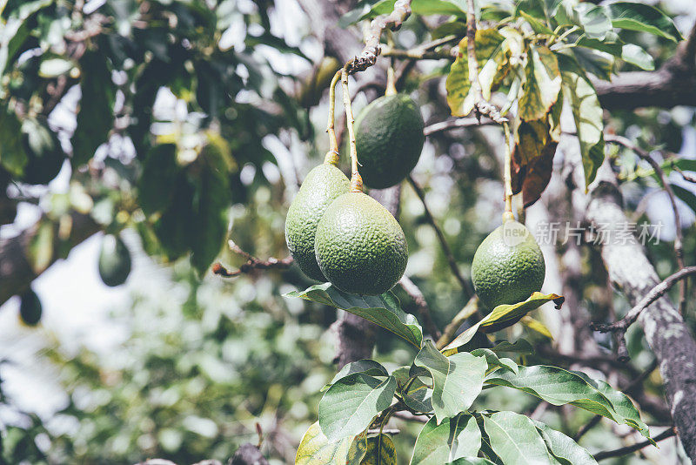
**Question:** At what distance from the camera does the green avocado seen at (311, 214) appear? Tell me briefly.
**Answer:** 0.590 meters.

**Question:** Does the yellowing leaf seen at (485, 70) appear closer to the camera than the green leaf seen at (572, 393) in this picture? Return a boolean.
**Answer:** false

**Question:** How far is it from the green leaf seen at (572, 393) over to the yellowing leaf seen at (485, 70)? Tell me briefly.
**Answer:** About 0.298 meters.

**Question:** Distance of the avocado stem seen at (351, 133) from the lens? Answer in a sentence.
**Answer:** I'd estimate 0.528 meters.

